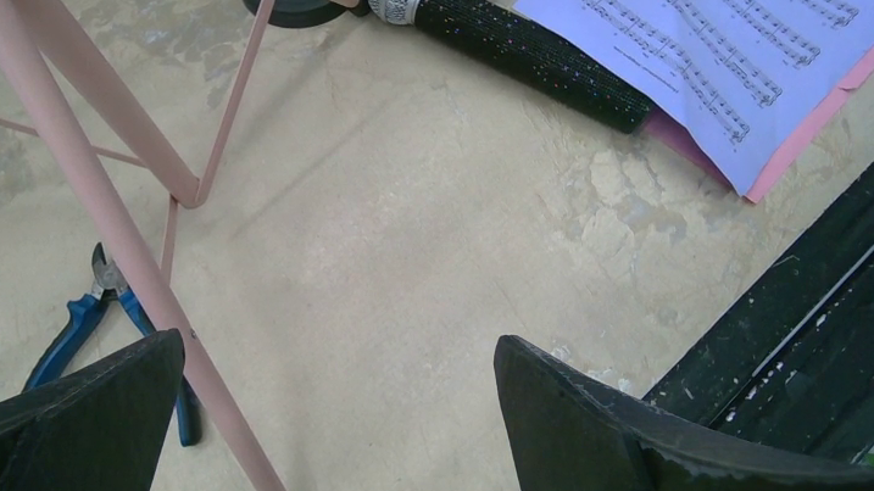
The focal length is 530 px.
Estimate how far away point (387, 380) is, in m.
0.338
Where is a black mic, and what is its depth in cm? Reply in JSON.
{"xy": [506, 40], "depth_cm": 38.0}
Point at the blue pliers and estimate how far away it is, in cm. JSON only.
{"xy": [111, 289], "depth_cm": 35.4}
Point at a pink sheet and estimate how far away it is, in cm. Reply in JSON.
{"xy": [796, 140], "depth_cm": 37.5}
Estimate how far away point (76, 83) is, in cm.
23.2
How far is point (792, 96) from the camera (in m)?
0.385
